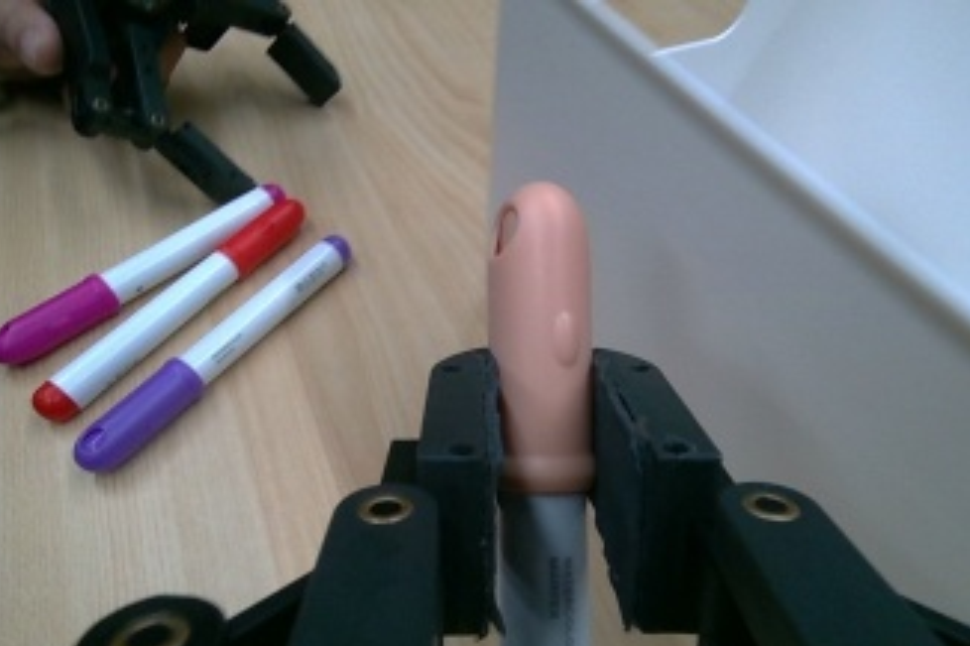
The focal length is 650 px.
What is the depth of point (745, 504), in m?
0.071
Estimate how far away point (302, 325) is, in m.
0.271
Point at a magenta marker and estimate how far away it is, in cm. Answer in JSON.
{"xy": [87, 305], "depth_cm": 25.2}
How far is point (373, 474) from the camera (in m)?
0.232
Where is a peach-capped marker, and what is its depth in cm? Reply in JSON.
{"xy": [537, 263], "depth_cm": 10.6}
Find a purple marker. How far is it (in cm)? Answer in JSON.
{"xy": [144, 412], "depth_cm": 22.5}
